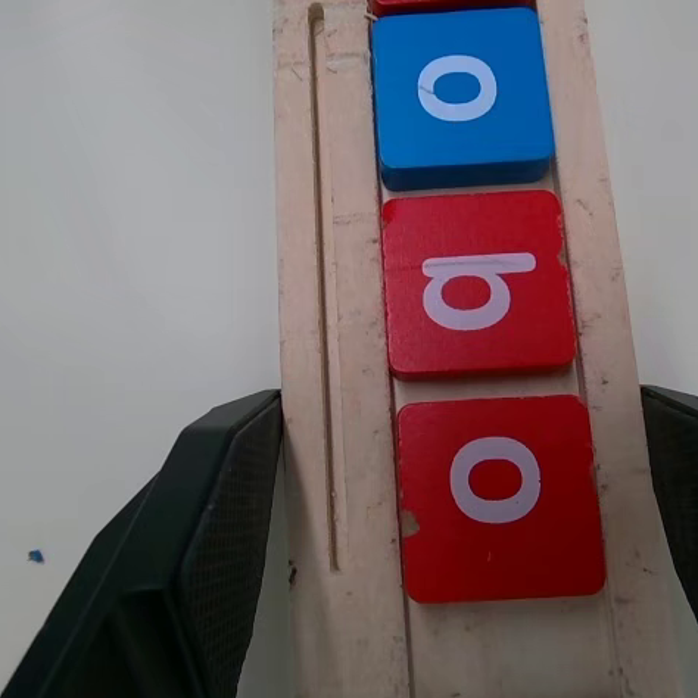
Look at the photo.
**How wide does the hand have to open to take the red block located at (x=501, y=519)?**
Best guess: 0.029 meters.

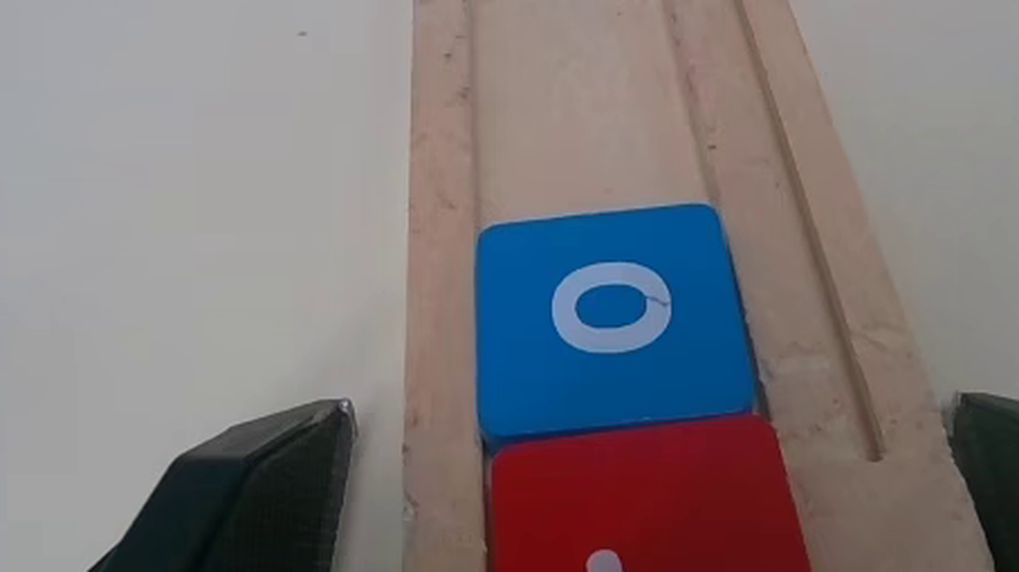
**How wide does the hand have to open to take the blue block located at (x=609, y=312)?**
Best guess: 0.029 meters.

